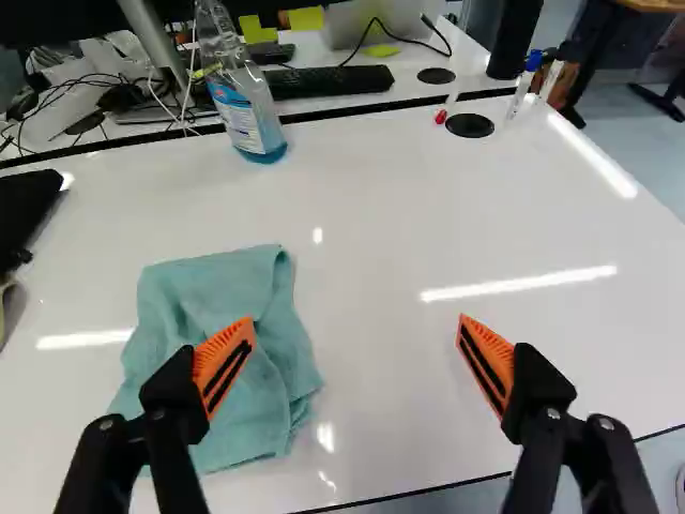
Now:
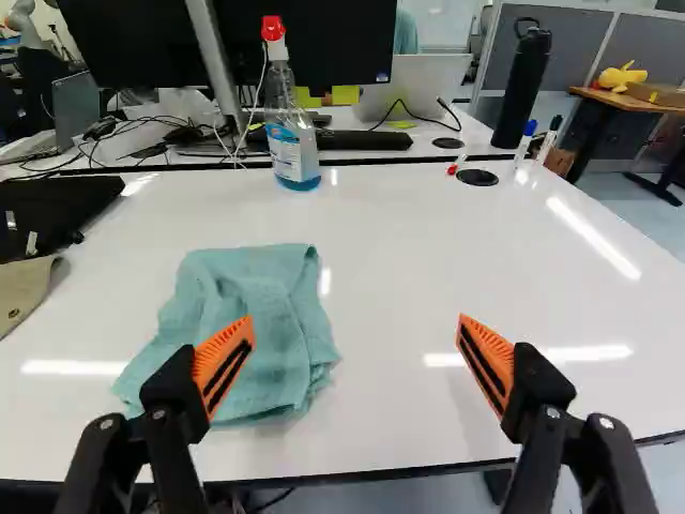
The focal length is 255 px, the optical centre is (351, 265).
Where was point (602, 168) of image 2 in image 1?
[607, 80]
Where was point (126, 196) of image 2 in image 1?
[68, 190]
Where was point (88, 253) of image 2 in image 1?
[40, 276]
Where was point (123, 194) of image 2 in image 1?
[64, 189]
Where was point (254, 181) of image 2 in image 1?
[208, 153]
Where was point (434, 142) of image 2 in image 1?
[419, 76]
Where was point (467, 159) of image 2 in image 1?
[458, 98]
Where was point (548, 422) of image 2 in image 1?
on the gripper
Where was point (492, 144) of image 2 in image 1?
[489, 74]
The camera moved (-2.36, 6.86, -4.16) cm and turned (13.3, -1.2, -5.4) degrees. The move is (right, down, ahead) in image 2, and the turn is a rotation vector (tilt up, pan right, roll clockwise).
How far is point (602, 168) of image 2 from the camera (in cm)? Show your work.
In image 1: (607, 80)
Lens distortion: too large to triangulate
Estimated depth ≈ 257.5 cm
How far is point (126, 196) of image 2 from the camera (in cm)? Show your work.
In image 1: (68, 190)
Lens distortion: too large to triangulate
Estimated depth ≈ 50.5 cm
